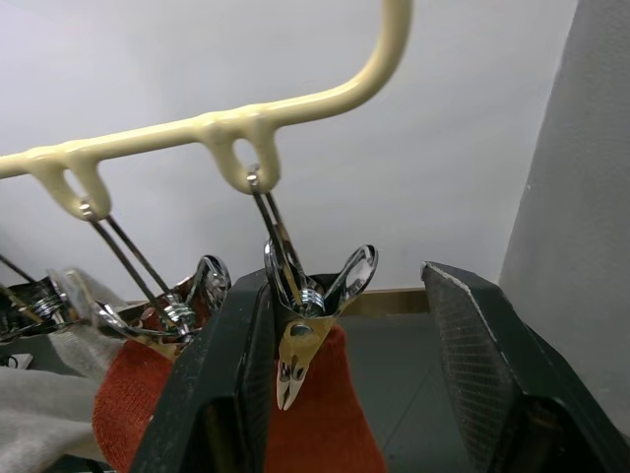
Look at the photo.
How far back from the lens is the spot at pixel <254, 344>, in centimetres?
7.1 centimetres
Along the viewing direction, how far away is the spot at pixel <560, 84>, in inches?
26.3 inches
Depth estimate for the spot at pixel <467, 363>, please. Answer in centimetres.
7.7 centimetres
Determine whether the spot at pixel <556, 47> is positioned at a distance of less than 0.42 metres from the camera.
no
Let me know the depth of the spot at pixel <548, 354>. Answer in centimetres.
6.6 centimetres
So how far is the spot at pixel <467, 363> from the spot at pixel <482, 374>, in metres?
0.006 metres
